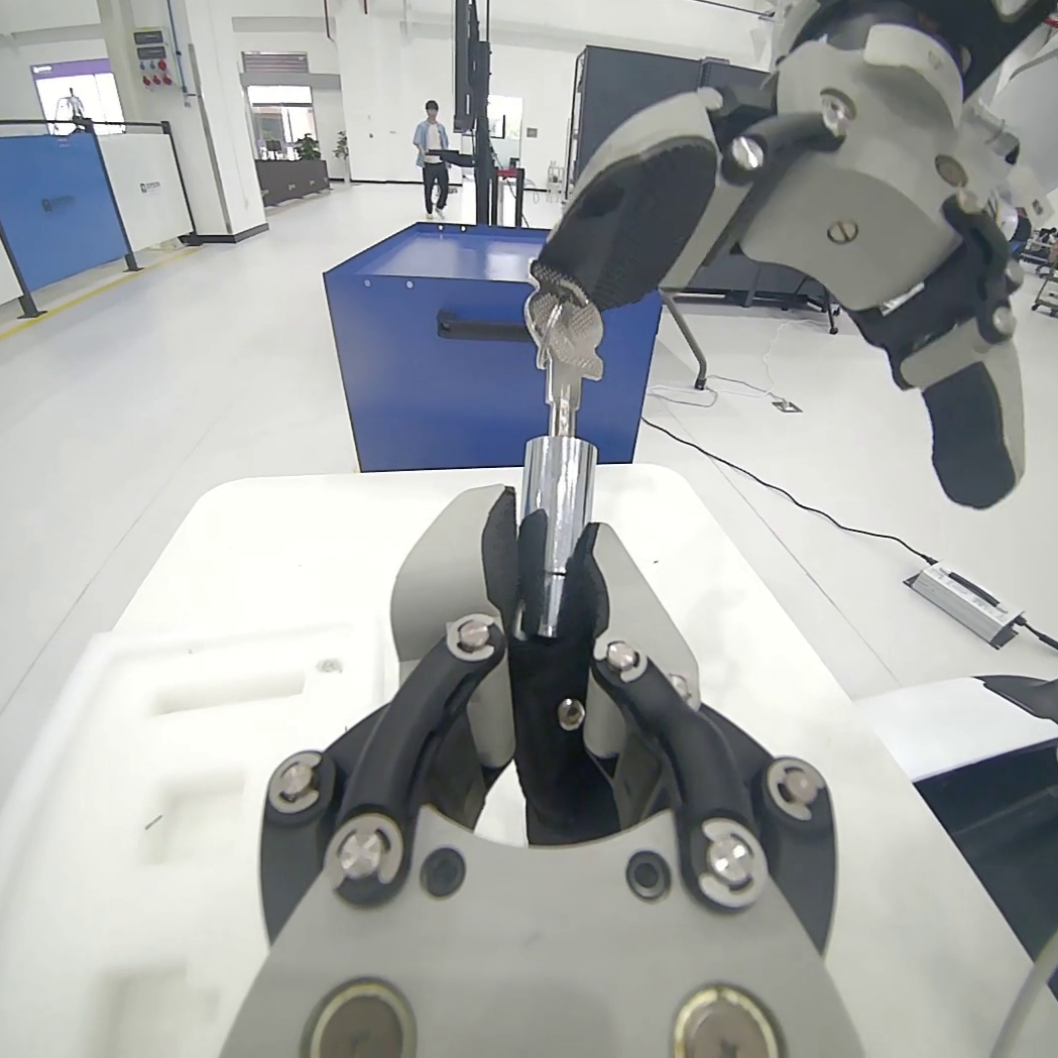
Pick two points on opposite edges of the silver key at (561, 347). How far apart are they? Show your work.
True size ≈ 1.8 cm
Edges: (537, 353), (600, 339)
Size in pixels = √((600 − 537)² + (353 − 339)²) = 65 px
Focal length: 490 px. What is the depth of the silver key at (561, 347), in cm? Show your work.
Distance = focal length × true size / size in pixels = 490 × 1.8 / 65 = 13.6 cm
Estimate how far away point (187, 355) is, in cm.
249.9
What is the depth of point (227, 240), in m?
5.06
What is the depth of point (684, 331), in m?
2.48
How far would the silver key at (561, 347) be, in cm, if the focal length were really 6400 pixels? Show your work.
Distance = focal length × true size / size in pixels = 6400 × 1.8 / 65 = 177.2 cm
